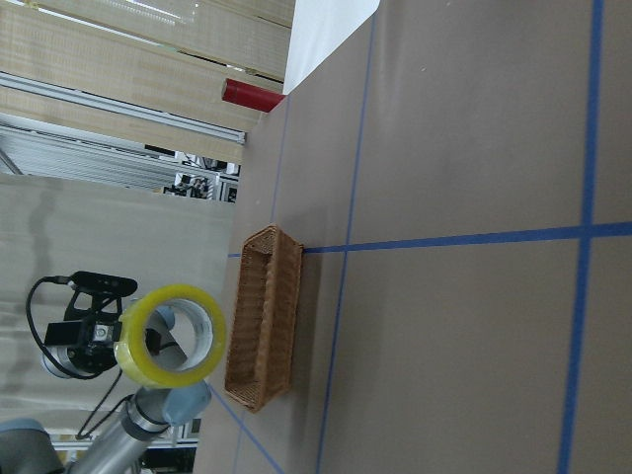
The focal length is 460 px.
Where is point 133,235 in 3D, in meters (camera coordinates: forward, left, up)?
(1.773, 0.710, 0.000)

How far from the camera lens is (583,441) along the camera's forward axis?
33.3 centimetres

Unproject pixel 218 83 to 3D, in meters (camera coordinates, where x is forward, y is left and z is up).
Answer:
(1.807, 0.387, 0.603)

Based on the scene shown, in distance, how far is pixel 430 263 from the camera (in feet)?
1.70

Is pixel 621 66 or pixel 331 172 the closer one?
pixel 621 66

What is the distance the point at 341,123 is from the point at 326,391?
0.44 meters

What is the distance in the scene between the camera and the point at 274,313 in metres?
0.81

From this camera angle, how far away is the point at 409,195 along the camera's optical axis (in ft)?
1.89

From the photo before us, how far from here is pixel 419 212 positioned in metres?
0.55

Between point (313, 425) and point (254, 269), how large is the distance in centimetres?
40.2

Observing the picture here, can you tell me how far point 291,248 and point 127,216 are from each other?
3.789 feet

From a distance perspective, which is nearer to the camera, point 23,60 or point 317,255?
point 317,255

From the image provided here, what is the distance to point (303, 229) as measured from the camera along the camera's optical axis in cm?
86.7

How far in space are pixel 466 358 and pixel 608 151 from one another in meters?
0.22

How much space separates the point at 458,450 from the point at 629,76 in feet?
1.17

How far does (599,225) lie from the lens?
34.7 centimetres

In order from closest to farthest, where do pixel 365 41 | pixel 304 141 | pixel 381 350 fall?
pixel 381 350 < pixel 365 41 < pixel 304 141

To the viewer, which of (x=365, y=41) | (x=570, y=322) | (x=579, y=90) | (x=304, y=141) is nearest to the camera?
(x=570, y=322)

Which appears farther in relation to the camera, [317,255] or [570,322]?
[317,255]

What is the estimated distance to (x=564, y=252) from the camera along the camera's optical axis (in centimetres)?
37.1

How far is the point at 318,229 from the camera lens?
2.651ft

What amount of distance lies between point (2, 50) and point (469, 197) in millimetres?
1715

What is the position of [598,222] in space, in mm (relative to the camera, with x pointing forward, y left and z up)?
(349, -217, 10)
